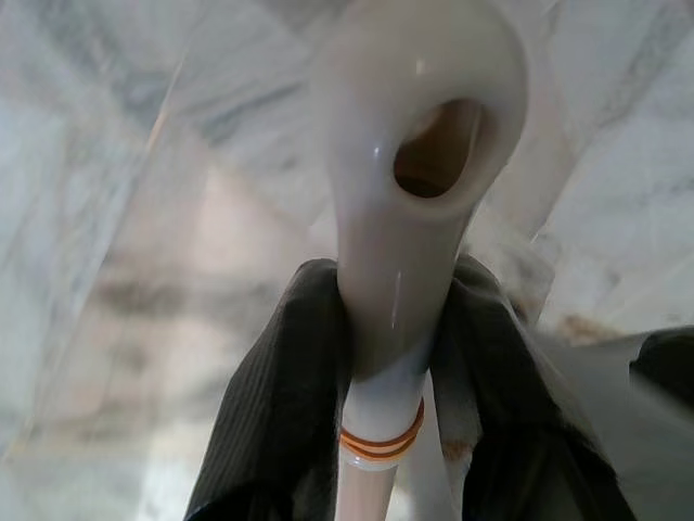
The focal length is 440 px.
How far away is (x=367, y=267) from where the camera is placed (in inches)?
2.79

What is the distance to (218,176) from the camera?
2.044 ft

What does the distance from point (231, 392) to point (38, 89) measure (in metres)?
0.691

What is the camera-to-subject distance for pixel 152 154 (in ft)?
1.992

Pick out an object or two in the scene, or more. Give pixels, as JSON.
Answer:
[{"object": "pale handle", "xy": [418, 141]}]

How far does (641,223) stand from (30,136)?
97.7cm

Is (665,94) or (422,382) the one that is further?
(665,94)

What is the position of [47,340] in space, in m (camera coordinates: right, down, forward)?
(-0.420, 0.109, 0.609)

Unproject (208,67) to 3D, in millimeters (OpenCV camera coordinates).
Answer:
(-196, -268, 609)

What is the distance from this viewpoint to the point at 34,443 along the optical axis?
0.617 meters

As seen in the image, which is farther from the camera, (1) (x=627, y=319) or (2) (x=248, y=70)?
(1) (x=627, y=319)

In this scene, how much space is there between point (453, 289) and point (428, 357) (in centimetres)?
1.7

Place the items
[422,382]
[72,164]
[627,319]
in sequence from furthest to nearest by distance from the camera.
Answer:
[627,319]
[72,164]
[422,382]

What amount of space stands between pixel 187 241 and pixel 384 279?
604 mm

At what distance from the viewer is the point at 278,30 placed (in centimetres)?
62.0

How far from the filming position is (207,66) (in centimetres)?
60.9

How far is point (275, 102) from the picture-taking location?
0.626 metres

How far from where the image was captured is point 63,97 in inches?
23.01
